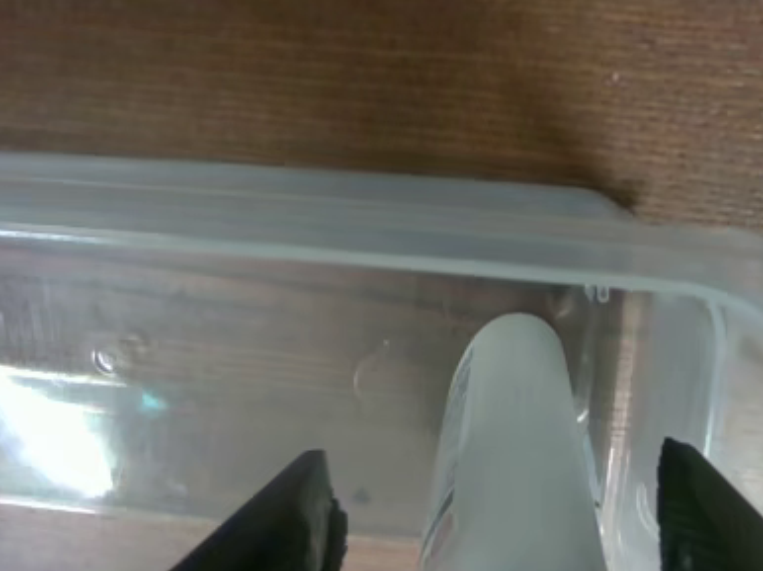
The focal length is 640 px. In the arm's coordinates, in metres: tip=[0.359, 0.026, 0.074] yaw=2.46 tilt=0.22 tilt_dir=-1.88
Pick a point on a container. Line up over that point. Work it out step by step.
Container: pixel (133, 325)
Where the gripper would land: (493, 318)
Gap right in the image: about -0.107 m
Gap up in the image: about -0.009 m
Image right, in the arm's axes = (cos(yaw), sin(yaw)) = (cos(2.46), sin(2.46)) = (-0.777, 0.630)
Image up, in the arm's axes = (-sin(yaw), cos(yaw)) = (-0.630, -0.777)
Move = gap right * image right + gap up * image up = -0.107 * (-0.777, 0.630) + (-0.009) * (-0.630, -0.777) = (0.089, -0.060) m
Target = tip + move = (0.359, 0.026) + (0.089, -0.060) = (0.448, -0.034) m
Distance to move = sqrt(0.089^2 + (-0.060)^2) = 0.107 m
Lined up already (within 0.02 m)? 0.107 >= 0.02, so no
